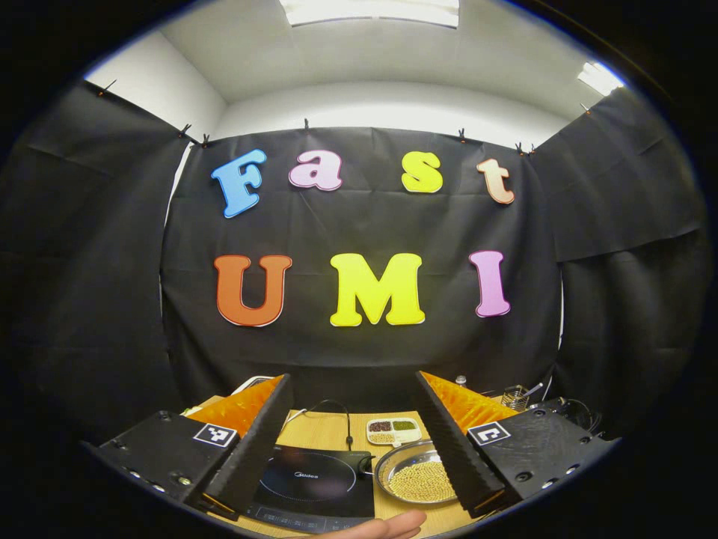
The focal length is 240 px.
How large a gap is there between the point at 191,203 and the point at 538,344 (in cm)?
162.9

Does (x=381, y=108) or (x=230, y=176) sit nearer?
(x=230, y=176)

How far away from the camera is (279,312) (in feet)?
2.642

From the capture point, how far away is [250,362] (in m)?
0.745

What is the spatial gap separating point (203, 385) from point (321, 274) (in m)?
0.708

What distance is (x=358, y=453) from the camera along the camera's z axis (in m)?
0.400

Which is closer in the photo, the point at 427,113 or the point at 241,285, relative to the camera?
the point at 241,285

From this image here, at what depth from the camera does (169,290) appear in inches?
28.23

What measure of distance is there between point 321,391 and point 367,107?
6.434 ft

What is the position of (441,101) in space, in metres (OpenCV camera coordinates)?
(0.662, -1.524, 1.367)

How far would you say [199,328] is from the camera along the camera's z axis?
0.728m

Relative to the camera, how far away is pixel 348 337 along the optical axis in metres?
0.805

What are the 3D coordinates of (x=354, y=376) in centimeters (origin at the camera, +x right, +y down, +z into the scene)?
(-1.4, 43.2, 77.1)

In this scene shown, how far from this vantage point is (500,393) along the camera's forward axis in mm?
695

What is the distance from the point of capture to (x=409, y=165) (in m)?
0.938

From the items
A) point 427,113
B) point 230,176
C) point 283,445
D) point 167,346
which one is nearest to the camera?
point 283,445

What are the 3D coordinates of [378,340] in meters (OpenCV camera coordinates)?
(0.068, 0.285, 0.806)

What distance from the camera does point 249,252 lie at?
83.3 cm

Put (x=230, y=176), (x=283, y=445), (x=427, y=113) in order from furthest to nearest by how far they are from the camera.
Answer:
(x=427, y=113) → (x=230, y=176) → (x=283, y=445)

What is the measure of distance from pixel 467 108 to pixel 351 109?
92.2 cm

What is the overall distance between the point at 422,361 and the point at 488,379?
11.40 inches

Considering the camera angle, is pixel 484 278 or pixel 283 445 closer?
pixel 283 445

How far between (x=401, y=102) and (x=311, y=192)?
4.238 ft
